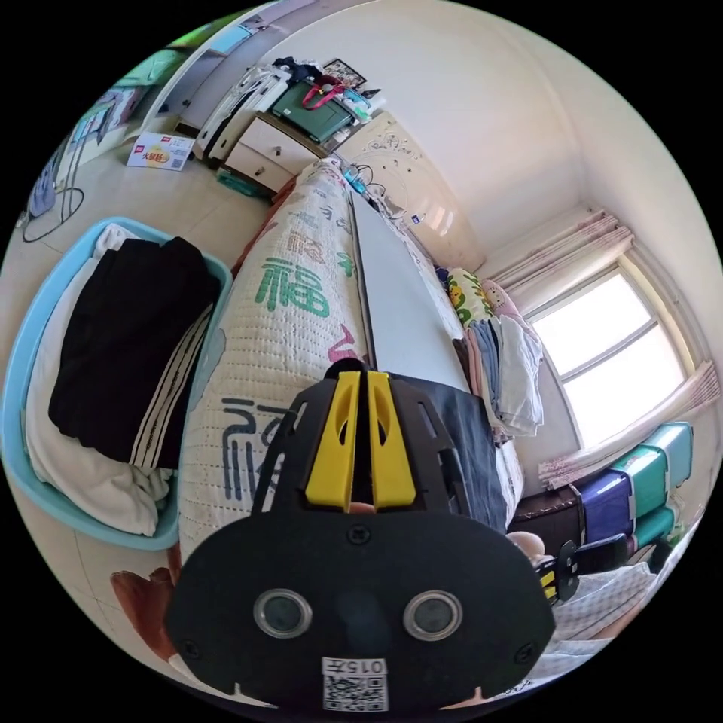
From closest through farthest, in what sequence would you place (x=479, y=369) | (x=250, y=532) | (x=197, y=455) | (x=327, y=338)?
(x=250, y=532), (x=197, y=455), (x=327, y=338), (x=479, y=369)

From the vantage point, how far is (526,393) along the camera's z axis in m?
0.609

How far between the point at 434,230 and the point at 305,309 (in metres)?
2.283

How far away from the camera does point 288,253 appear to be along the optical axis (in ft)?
0.916

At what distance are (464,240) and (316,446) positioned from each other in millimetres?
2701

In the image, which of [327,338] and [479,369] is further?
[479,369]

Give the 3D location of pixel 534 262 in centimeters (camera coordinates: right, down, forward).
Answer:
(185.0, -114.3, 166.2)

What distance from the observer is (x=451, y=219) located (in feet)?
5.827

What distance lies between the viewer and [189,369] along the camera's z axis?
29.6cm

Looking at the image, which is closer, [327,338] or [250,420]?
[250,420]

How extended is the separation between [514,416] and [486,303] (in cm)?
132.6

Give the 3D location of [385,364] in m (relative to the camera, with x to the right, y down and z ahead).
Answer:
(0.031, -0.004, 0.288)

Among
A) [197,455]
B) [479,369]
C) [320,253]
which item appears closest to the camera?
[197,455]

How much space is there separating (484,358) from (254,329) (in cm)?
76.2

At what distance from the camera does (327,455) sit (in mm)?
73

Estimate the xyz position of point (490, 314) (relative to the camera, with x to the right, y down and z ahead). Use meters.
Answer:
(1.022, -0.431, 1.487)

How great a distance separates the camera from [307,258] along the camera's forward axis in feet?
0.989

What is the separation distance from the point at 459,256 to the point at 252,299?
2660 millimetres

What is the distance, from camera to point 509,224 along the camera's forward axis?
1789 mm

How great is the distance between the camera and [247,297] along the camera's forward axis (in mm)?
206

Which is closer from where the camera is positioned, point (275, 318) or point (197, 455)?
point (197, 455)

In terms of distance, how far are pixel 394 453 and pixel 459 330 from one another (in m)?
1.249

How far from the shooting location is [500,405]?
605 mm
